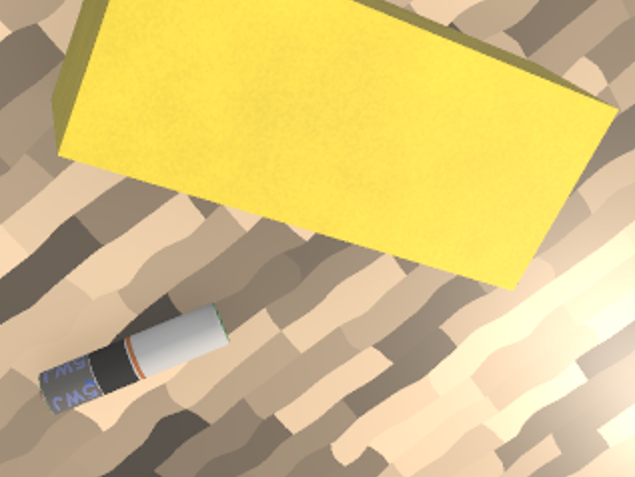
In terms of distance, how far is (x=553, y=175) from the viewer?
18.6cm

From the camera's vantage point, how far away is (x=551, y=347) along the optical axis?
251mm

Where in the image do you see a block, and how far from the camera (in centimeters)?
[315,103], 16.4 centimeters

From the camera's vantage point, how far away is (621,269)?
9.65 inches

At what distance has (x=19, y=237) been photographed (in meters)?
0.193

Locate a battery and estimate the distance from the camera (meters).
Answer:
(133, 359), 0.203 meters

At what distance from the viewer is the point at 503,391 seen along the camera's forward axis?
25.3 cm
